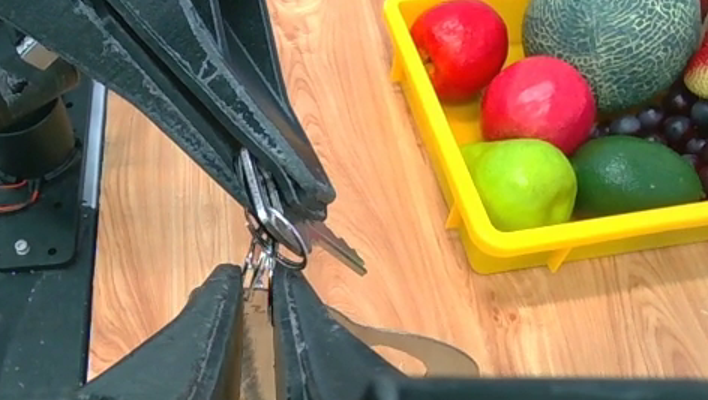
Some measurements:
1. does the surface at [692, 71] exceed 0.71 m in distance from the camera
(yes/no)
no
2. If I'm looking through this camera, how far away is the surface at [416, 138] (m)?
0.527 m
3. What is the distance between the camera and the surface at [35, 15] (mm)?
118 mm
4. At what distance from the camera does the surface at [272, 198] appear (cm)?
13.8 cm
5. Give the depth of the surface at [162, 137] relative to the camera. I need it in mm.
504 mm
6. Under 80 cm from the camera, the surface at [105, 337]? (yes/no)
yes
